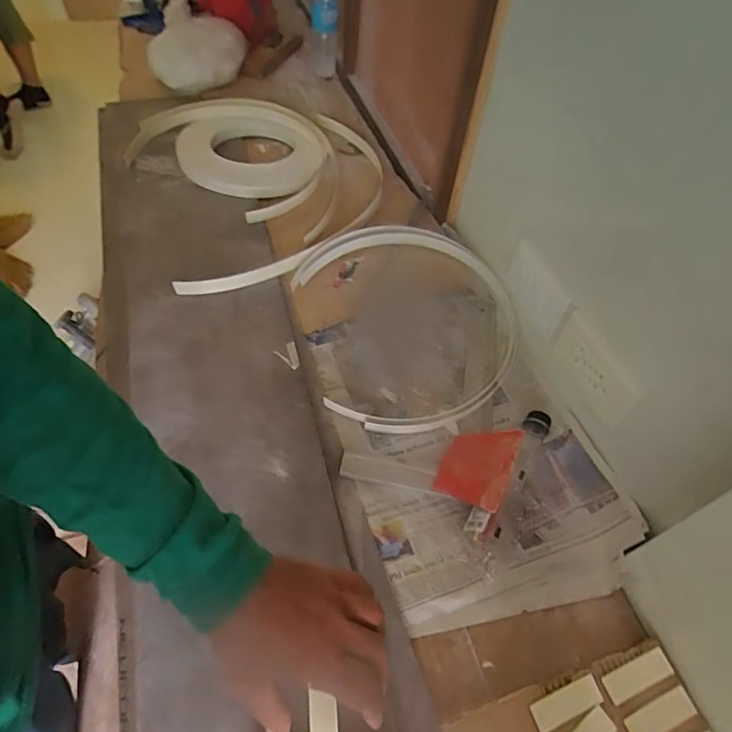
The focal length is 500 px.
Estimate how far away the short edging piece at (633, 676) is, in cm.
46.2
